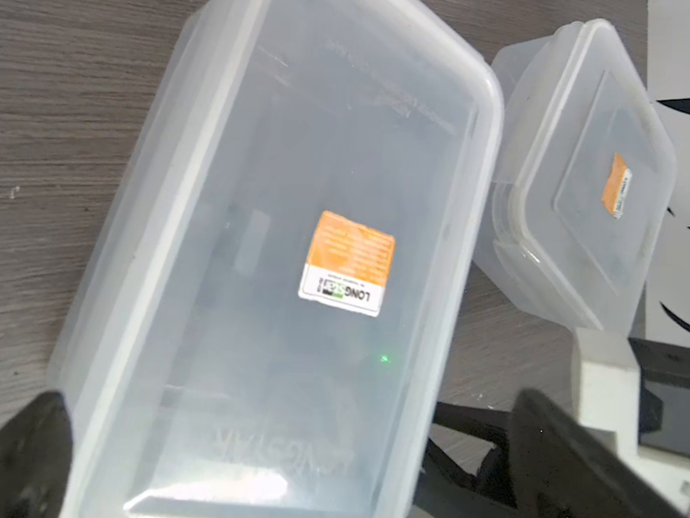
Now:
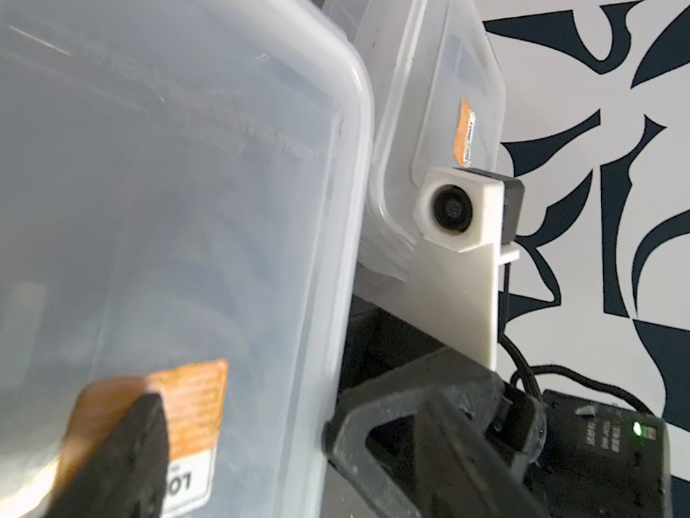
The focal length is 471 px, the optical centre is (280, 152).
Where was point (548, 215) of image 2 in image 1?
out of view
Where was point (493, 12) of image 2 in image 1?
[679, 92]
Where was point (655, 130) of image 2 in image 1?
out of view
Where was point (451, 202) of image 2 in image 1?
moved
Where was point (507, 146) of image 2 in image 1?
out of view
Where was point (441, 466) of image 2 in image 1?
on the gripper
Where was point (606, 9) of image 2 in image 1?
out of view
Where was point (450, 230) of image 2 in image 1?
moved
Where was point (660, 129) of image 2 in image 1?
out of view
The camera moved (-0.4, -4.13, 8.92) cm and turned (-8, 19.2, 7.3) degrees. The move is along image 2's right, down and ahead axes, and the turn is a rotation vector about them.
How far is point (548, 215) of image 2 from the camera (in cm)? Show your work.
Match in image 1: out of view, so can't triangulate
Depth by eye ≈ 56.7 cm
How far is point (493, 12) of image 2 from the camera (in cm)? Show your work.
Match in image 1: (679, 92)
Lens distortion: small, but non-square pixels can throw off triangulation
Depth by eye ≈ 57.7 cm
